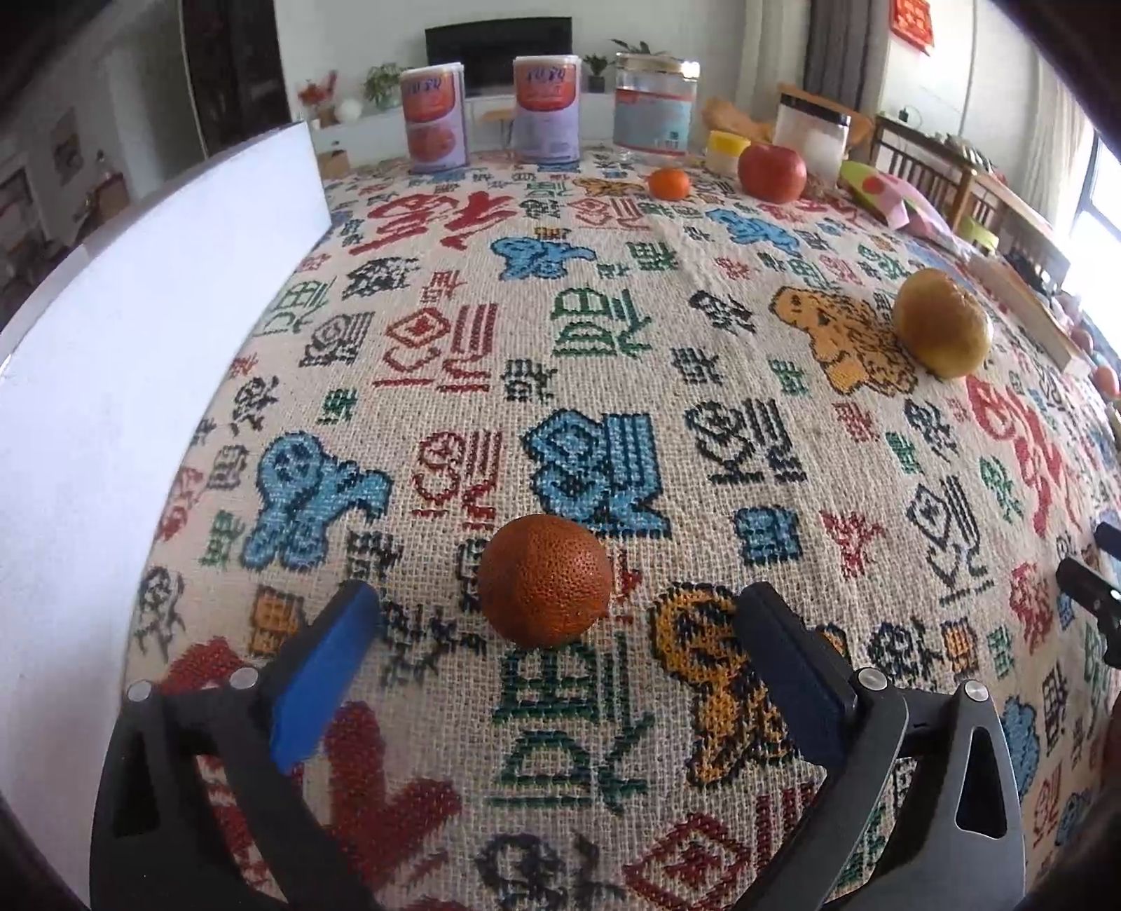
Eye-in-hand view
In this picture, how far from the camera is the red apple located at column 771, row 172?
It's about 29.4 cm away.
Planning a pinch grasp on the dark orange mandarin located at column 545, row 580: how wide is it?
roughly 3.2 cm
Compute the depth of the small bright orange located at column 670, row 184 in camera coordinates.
Close to 28.4 cm.
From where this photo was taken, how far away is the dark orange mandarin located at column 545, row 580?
Estimated at 9.1 cm.
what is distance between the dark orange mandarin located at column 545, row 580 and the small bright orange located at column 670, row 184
Just about 32.7 cm.
